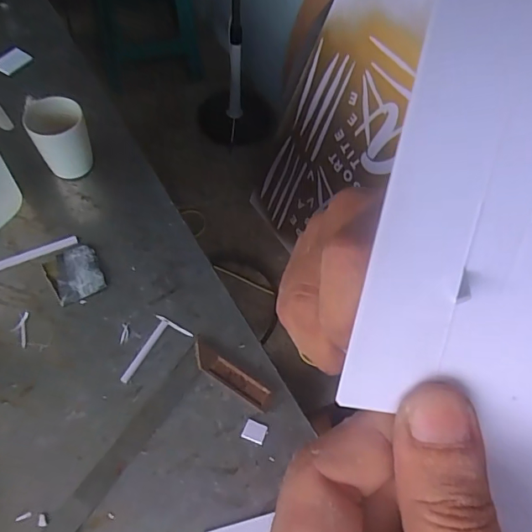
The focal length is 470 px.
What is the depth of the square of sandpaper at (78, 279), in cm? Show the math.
Opposite edges: (50, 283), (99, 259)
Real span ≈ 6.8 cm
Span in the image = √((99 − 50)² + (283 − 259)²) = 55 px
Depth = focal length × real span / span in the image = 470 × 6.8 / 55 = 58.1 cm
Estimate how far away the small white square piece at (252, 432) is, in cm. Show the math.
Opposite edges: (244, 427), (265, 437)
Real span ≈ 2.6 cm
Span in the image = √((265 − 244)² + (437 − 427)²) = 23 px
Depth = focal length × real span / span in the image = 470 × 2.6 / 23 = 53.1 cm
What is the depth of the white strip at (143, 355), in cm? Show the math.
Opposite edges: (165, 321), (122, 383)
Real span ≈ 8.8 cm
Span in the image = √((165 − 122)² + (383 − 321)²) = 75 px
Depth = focal length × real span / span in the image = 470 × 8.8 / 75 = 55.1 cm
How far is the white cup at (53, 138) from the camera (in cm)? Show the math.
Opposite edges: (61, 96), (61, 178)
Real span ≈ 11.2 cm
Span in the image = 178 − 96 = 82 px
Depth = focal length × real span / span in the image = 470 × 11.2 / 82 = 64.2 cm
